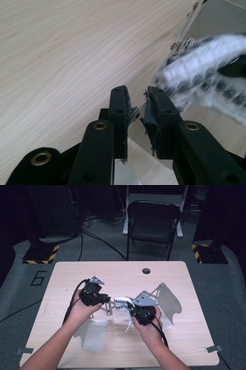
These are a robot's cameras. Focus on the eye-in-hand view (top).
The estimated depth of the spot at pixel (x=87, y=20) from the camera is 33.4 centimeters.
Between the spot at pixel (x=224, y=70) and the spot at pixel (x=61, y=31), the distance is 28.7 centimeters.
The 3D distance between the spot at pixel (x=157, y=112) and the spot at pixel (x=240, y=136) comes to 25.9 centimeters.
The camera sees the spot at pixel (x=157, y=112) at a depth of 8.5 centimeters.
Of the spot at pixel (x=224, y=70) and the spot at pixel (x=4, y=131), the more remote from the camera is the spot at pixel (x=4, y=131).
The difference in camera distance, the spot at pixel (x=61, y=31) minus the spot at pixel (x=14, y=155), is 9.1 centimeters.
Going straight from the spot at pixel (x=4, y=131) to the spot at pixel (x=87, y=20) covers 24.3 centimeters.
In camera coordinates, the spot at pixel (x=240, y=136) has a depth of 26.7 centimeters.
